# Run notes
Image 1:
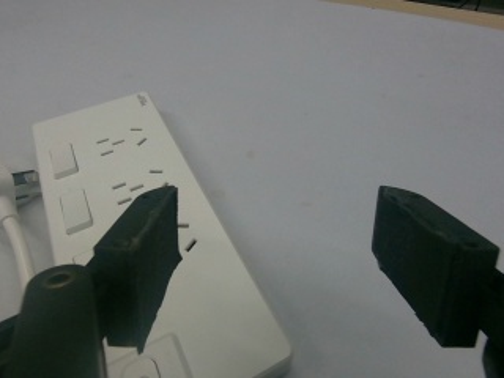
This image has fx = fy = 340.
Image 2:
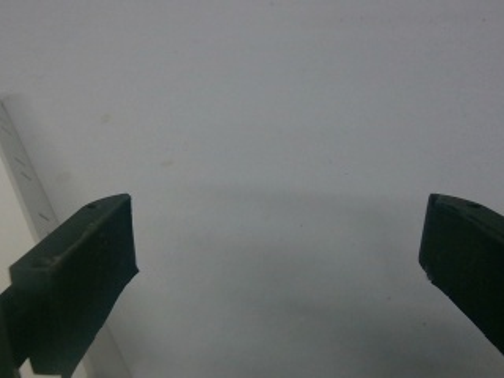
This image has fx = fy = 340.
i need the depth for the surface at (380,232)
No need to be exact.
140 mm
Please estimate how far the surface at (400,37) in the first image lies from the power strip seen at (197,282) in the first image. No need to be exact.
354 mm
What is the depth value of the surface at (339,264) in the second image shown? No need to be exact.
136 mm
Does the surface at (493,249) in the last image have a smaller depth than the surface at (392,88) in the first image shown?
yes
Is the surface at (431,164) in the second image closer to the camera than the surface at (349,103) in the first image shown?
yes
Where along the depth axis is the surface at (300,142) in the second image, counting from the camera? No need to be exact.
172 mm
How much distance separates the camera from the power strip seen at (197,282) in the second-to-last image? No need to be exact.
168 mm
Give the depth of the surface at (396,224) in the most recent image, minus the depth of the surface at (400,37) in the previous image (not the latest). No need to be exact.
-236 mm
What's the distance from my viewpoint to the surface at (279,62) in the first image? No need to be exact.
341 mm
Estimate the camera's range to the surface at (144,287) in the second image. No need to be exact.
143 mm
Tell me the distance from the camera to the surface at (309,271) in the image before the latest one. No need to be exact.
200 mm
